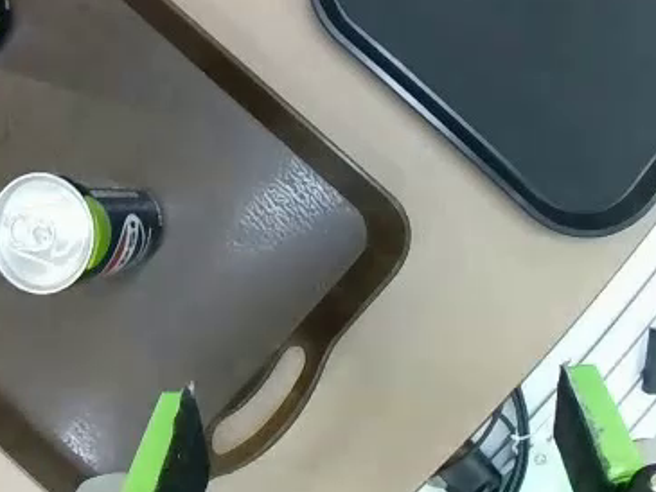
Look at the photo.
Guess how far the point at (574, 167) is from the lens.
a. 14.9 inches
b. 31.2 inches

a

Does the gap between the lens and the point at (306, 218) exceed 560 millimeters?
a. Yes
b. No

b

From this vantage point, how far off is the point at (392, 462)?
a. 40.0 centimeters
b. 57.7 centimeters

a

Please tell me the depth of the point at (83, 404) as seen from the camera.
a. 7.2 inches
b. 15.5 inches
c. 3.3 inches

b

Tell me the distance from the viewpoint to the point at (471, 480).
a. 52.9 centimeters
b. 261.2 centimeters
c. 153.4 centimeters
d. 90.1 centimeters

a

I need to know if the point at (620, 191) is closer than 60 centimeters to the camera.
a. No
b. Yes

b

